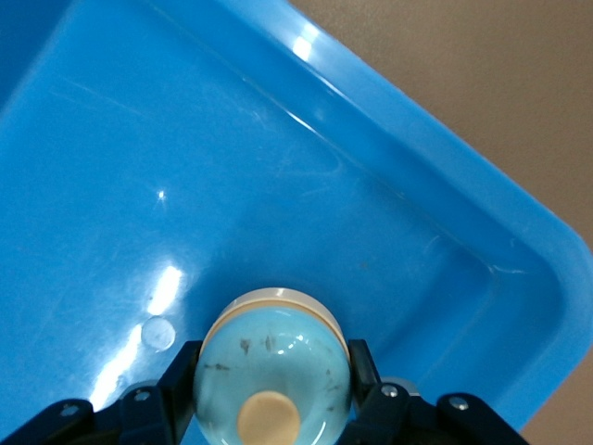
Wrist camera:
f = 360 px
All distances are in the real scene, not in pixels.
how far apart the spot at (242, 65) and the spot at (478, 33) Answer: ~10.2 centimeters.
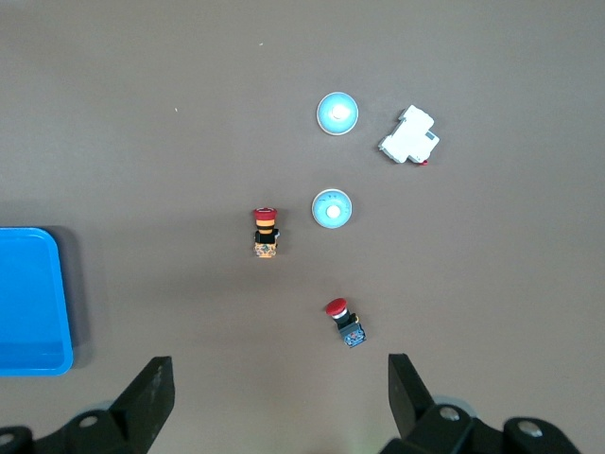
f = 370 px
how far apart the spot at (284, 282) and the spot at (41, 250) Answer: ~42.0 centimeters.
